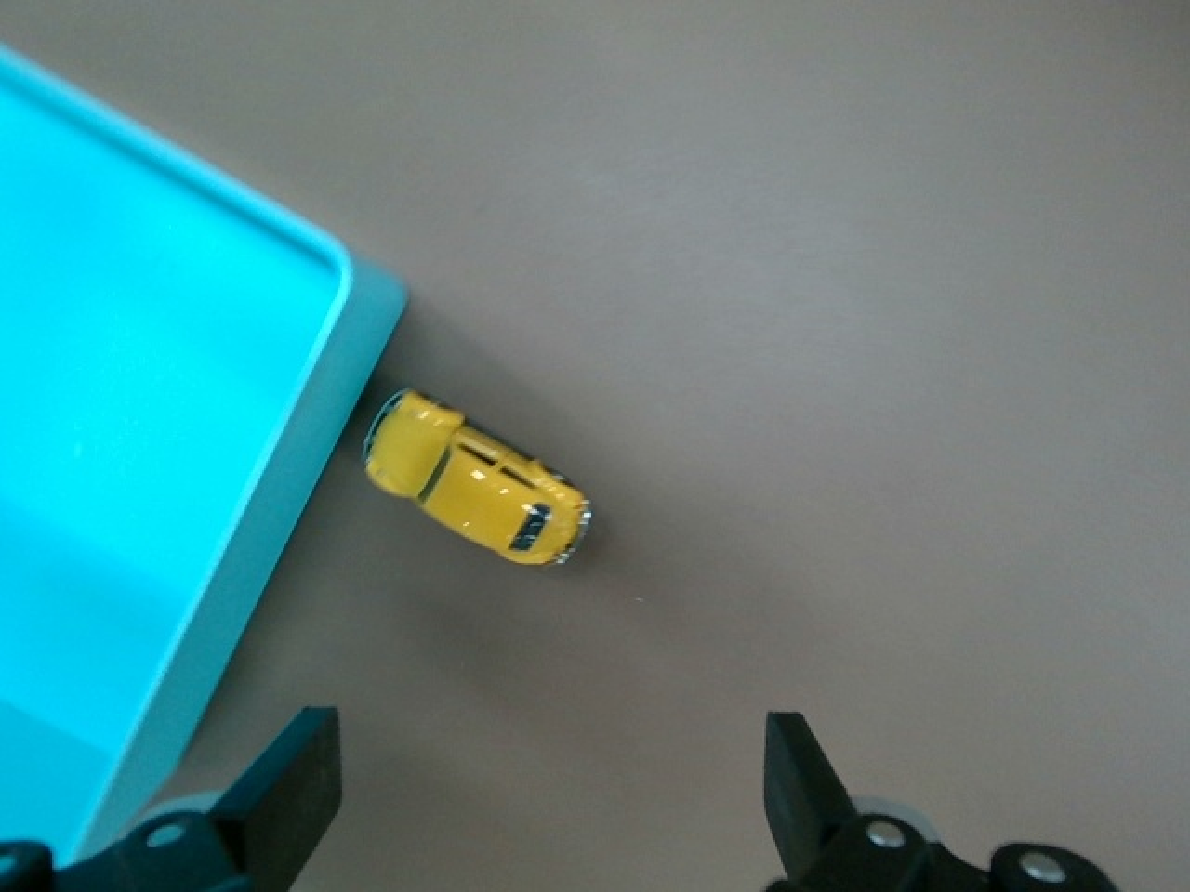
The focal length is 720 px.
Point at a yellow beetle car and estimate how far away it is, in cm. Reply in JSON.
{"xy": [486, 491], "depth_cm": 32.3}
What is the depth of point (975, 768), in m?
0.377
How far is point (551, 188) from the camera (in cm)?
33.3
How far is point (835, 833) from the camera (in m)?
0.109
